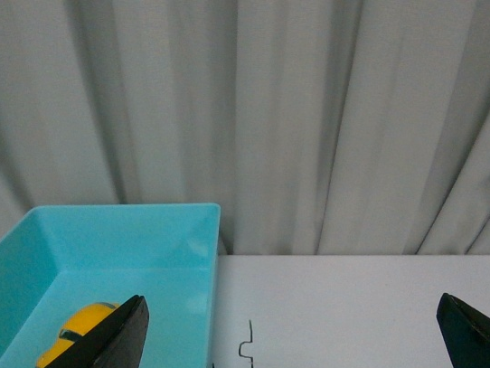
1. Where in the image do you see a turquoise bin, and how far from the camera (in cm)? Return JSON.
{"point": [178, 272], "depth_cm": 50}
